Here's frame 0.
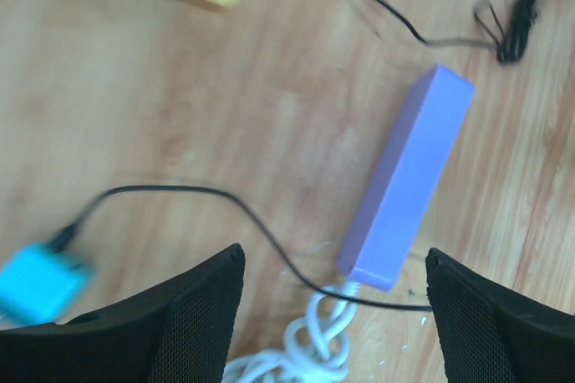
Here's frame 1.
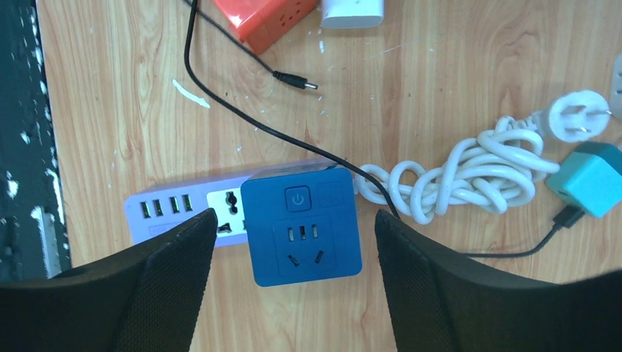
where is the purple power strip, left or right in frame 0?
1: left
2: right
2
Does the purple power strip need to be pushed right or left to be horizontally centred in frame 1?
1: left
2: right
2
